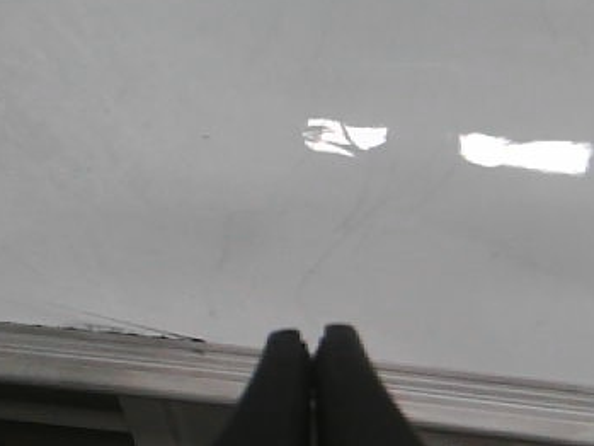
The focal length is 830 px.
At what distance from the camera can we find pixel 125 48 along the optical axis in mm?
267

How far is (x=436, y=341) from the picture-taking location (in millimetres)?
269

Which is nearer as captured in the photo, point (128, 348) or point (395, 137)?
point (395, 137)

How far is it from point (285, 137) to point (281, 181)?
0.56 inches

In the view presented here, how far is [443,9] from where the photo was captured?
9.80 inches

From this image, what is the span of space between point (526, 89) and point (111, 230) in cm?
14.1

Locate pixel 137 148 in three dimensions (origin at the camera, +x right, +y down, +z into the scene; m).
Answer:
(-0.052, -0.024, 0.273)

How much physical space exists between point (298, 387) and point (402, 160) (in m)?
0.172

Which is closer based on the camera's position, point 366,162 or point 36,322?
point 366,162

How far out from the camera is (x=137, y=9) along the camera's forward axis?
0.866 feet

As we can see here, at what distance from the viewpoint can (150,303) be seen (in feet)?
0.923

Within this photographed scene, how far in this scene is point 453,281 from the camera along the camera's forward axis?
0.264 meters

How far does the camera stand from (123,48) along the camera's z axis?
26.7cm

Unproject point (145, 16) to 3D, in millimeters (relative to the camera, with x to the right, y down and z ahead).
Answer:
(-49, -66, 264)

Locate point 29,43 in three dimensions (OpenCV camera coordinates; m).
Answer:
(-0.087, -0.059, 0.272)

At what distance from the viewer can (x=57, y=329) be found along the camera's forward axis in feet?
0.943

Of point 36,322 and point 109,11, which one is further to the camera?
point 36,322

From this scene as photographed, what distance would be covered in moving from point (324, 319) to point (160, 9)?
11.3cm

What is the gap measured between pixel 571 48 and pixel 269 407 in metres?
0.190

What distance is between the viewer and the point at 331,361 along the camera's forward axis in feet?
0.331

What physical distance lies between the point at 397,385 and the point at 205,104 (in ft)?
0.358
